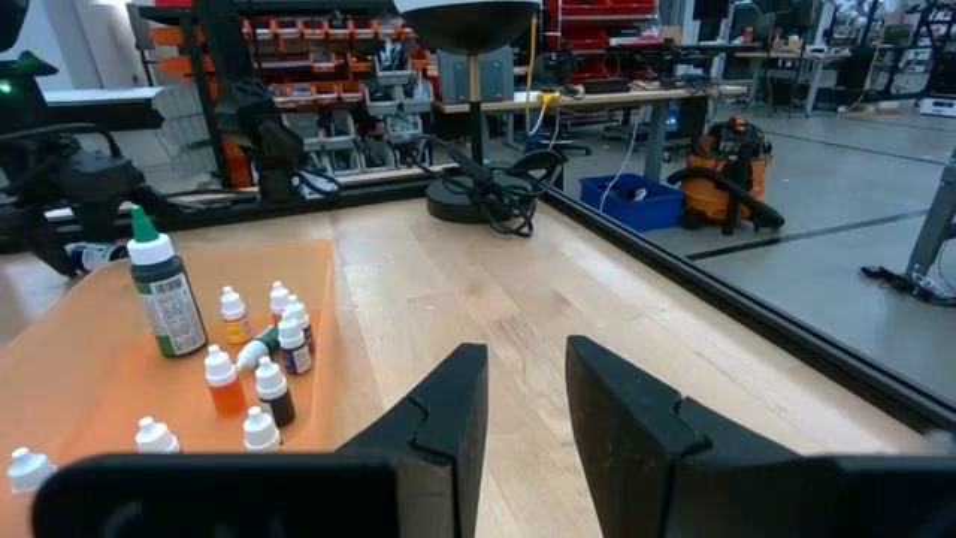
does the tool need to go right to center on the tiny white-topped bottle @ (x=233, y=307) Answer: no
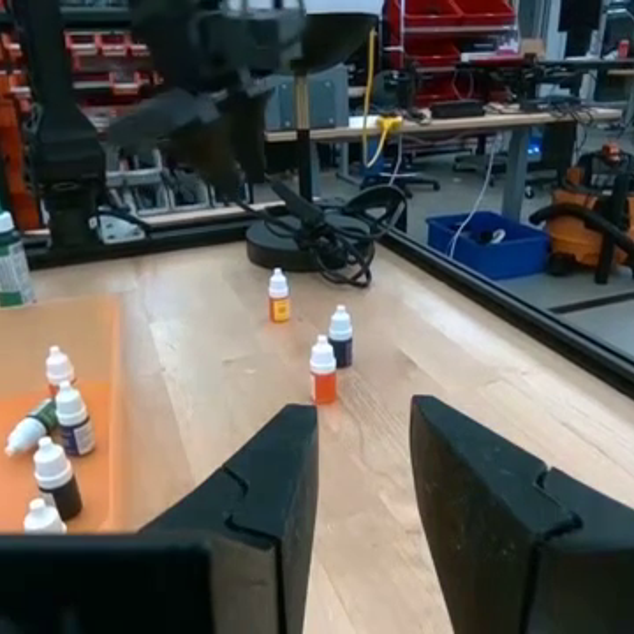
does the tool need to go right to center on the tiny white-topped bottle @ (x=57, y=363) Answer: no
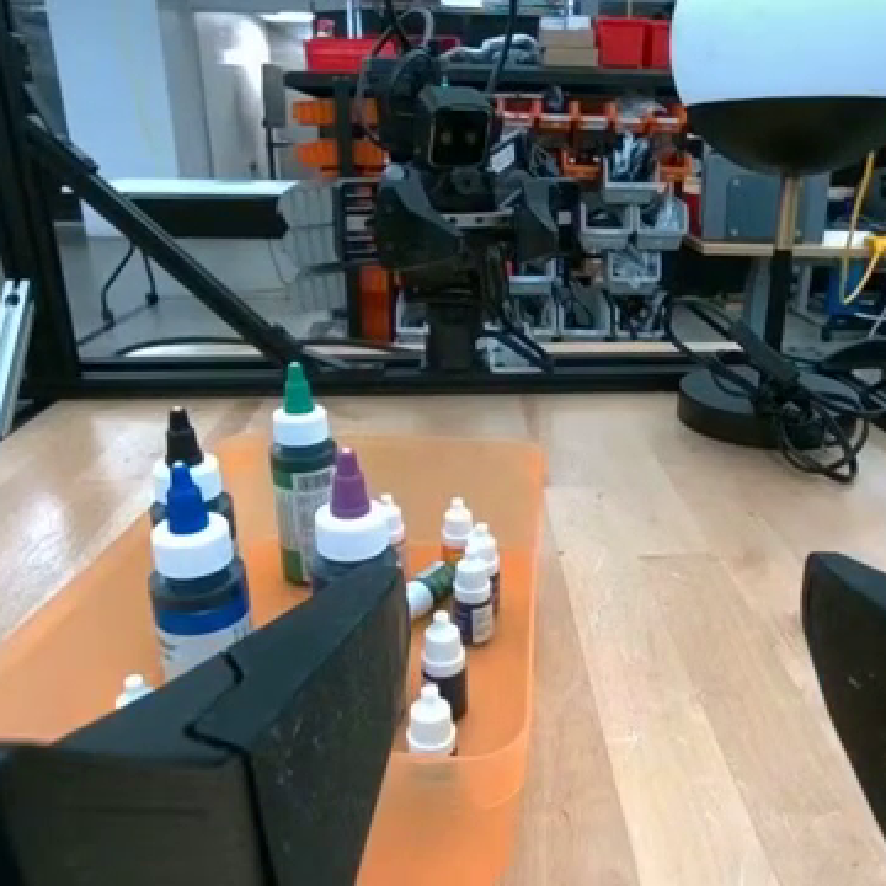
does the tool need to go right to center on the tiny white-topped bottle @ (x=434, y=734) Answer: no
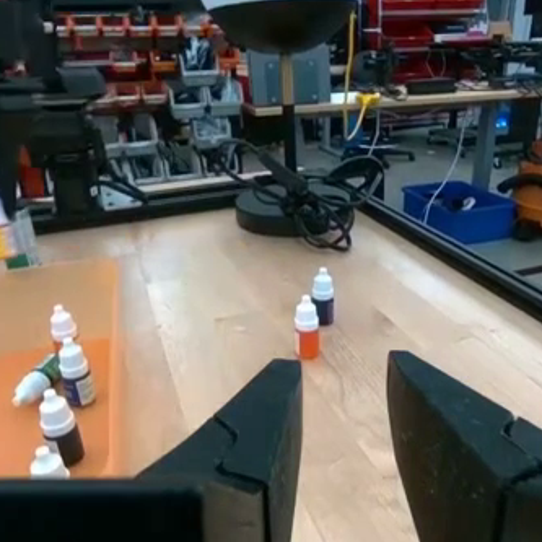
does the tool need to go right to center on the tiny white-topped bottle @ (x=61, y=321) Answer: no
